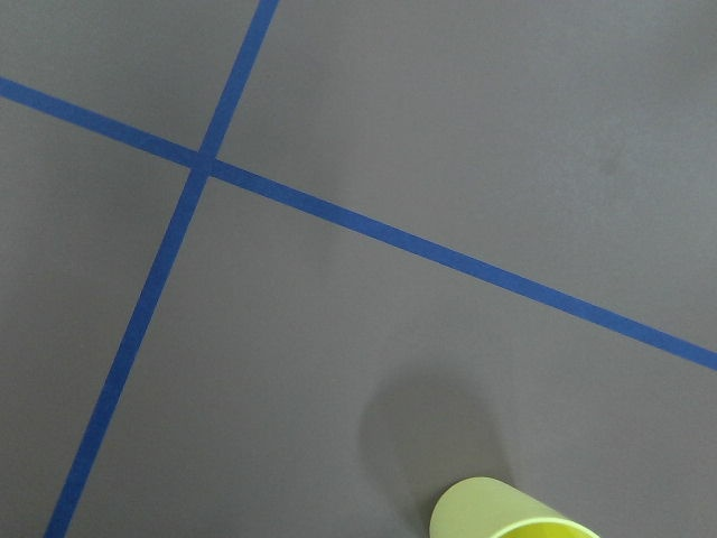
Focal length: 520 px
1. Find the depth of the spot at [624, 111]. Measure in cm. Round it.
30 cm
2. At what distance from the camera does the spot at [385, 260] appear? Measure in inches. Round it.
11 in
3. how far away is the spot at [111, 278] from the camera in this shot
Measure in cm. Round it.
27 cm
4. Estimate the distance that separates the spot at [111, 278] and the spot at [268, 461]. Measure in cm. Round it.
13 cm
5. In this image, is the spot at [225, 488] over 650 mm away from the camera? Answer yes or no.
no
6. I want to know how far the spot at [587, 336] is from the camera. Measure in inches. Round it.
12 in
